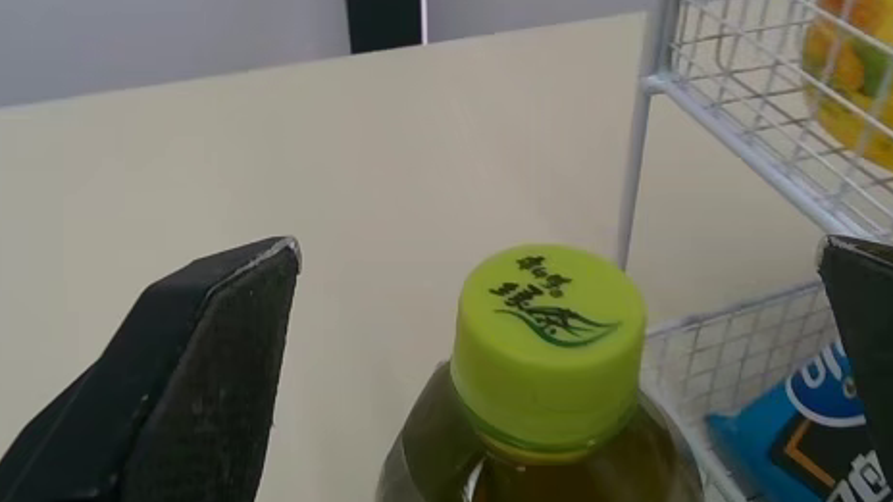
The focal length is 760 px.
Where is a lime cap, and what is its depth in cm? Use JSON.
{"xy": [547, 351], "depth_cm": 10.8}
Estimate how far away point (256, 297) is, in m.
0.084
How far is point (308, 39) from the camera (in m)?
0.681
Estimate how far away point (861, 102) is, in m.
0.158
